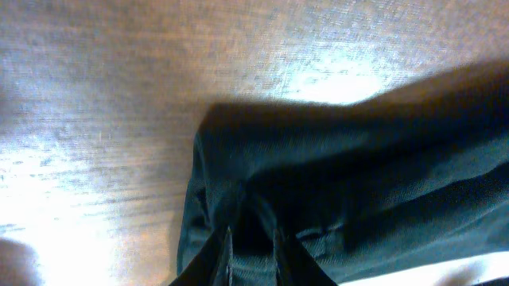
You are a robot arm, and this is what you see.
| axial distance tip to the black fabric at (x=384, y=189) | 1.7 inches. |
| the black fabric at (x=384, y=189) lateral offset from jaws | Right by 2.8 inches. |
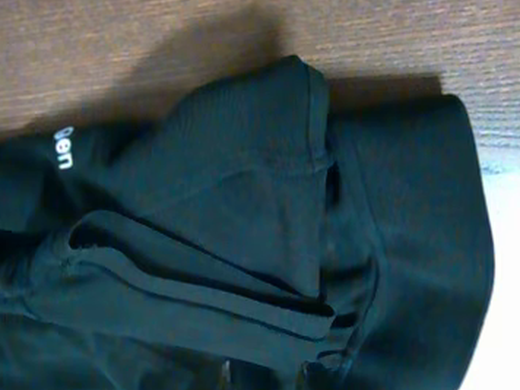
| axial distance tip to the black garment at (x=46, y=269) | 5.3 inches. |
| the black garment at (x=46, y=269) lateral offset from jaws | Left by 4.4 inches. |
